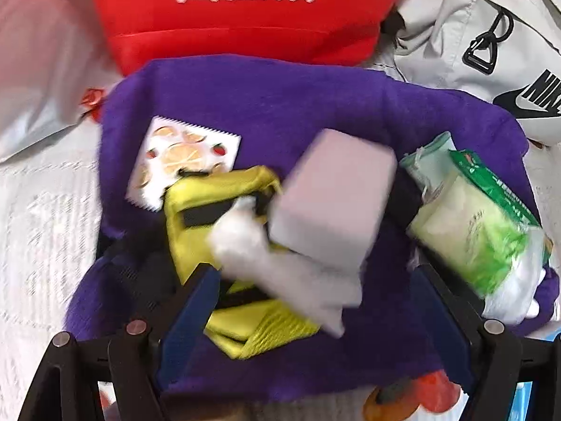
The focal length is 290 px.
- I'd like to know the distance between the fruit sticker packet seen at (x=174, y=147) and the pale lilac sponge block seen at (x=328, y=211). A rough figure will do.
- 0.11 meters.
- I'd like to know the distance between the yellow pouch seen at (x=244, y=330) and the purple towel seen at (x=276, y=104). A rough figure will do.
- 0.15 meters.
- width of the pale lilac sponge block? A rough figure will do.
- 0.06 meters.
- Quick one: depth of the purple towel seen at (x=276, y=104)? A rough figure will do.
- 0.20 meters.
